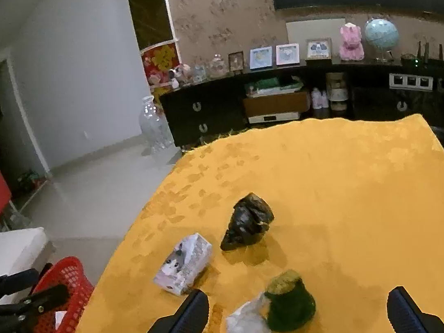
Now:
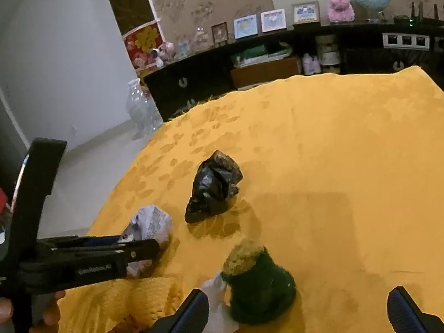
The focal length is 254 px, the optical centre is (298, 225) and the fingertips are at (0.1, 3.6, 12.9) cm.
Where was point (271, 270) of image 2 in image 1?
[303, 292]
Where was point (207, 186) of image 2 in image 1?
[244, 222]
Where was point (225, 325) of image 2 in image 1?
[263, 332]
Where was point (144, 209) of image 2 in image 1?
[187, 237]
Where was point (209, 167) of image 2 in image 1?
[245, 206]
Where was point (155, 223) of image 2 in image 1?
[198, 249]
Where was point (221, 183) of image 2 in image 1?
[255, 221]
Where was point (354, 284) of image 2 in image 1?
[360, 306]
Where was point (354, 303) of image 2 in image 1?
[361, 321]
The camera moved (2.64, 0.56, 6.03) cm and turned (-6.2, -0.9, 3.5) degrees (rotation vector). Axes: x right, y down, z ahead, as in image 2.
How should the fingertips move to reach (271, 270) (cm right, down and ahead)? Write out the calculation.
Same point in image 1: (303, 292)
Lens distortion: small
Without the rotation = (303, 292) rotated by (6.2, 0.9, -3.5) degrees = (310, 263)
Shift in x = 310 − 271 = 39 px
Pixels from centre = 310 − 298 = 12 px
Depth = (focal length × move right − pixels from centre × move ahead) ÷ shift = (254 × 2.64 − 12 × 6.03) ÷ 39 = (670.56 − 72.36) ÷ 39 = 598.2 ÷ 39 = 15.3 cm
Right of the camera = (x − centre x) × depth ÷ focal length = (271 − 298) × 15.3 ÷ 254 = -1.6 cm
Down from the camera = (y − centre y) × depth ÷ focal length = (270 − 225) × 15.3 ÷ 254 = 2.7 cm
From the fingertips = (right, down, depth) − fingertips = (-1.6, 2.7, 15.3) − (0.1, 3.6, 12.9) = (-1.7, -0.9, 2.4) cm
Would closing now pinch that exact spot? no
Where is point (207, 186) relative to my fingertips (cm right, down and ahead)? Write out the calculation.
Same point in image 1: (244, 222)
Lens distortion: too large to triangulate
Estimated depth ≈ 22.1 cm
Right of the camera ≈ -8.4 cm
Down from the camera ≈ -3.6 cm
From the fingertips = (right, down, depth) − fingertips = (-8.4, -3.6, 22.1) − (0.1, 3.6, 12.9) = (-8.5, -7.2, 9.2) cm
Would closing now pinch that exact spot? no
